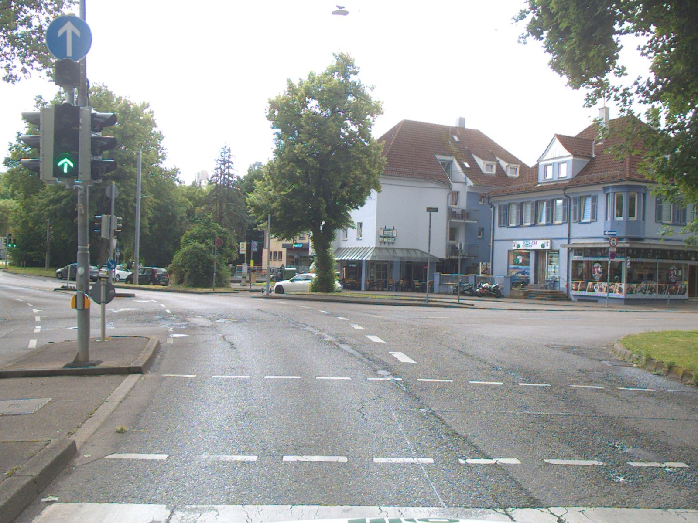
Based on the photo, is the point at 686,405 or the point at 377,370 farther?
the point at 377,370

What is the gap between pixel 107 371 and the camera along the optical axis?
31.4ft

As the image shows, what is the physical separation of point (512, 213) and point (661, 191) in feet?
125

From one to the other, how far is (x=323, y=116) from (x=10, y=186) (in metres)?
57.5

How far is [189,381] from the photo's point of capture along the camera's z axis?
9.13m

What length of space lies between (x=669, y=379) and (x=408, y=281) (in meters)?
46.6

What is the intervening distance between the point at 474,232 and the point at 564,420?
53.8 meters

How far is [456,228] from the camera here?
59768 millimetres

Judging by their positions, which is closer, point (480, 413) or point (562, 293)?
point (480, 413)

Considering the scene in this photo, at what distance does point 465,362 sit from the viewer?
11596 mm

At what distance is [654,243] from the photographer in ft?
142

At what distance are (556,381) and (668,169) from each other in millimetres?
6283

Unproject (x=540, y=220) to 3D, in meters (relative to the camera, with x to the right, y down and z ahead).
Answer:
(13.60, -2.79, 49.74)

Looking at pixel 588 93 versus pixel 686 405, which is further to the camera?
pixel 588 93

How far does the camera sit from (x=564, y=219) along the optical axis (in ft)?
155

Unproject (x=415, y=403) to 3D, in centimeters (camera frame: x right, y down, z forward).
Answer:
(74, 153, 792)

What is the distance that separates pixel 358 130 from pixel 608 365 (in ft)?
80.6

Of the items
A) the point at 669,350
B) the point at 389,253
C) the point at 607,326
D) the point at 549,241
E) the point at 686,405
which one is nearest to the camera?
the point at 686,405

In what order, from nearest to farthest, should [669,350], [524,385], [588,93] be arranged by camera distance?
[524,385]
[669,350]
[588,93]

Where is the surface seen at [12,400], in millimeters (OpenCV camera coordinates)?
(-3662, 1443, 7777)

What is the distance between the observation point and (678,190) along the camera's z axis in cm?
1435

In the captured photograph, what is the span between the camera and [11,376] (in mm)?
9453

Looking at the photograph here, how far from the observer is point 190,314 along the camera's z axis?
21.6 m
